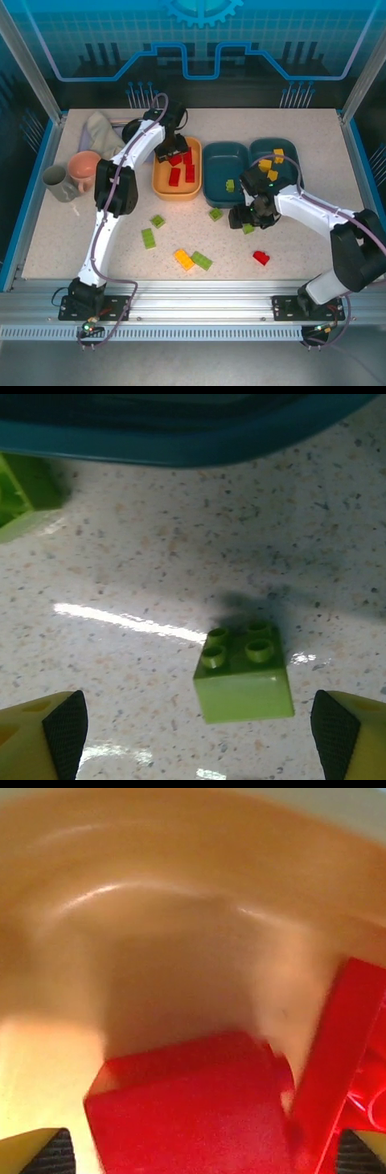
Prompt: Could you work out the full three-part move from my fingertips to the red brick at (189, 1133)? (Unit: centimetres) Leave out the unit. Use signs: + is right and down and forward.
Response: (-0.3, -0.2, 0.4)

